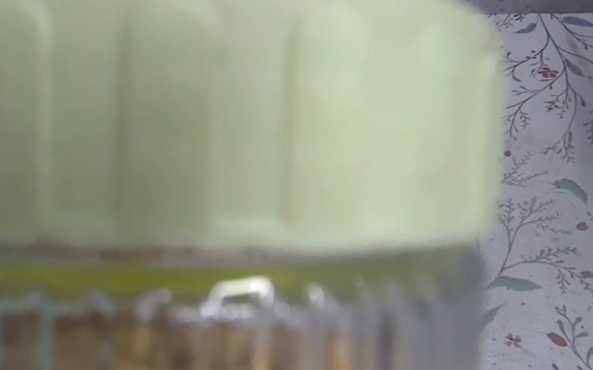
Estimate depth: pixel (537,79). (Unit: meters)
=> 0.592
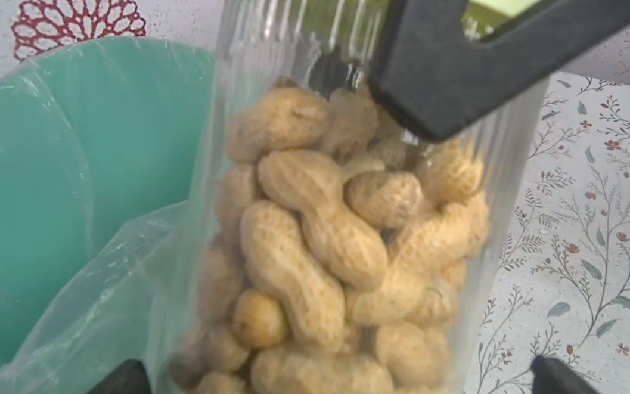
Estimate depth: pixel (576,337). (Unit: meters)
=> 0.359
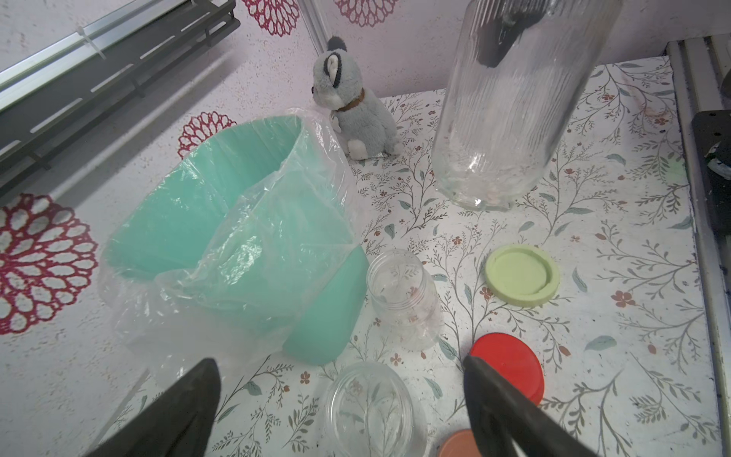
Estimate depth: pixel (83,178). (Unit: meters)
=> 0.416
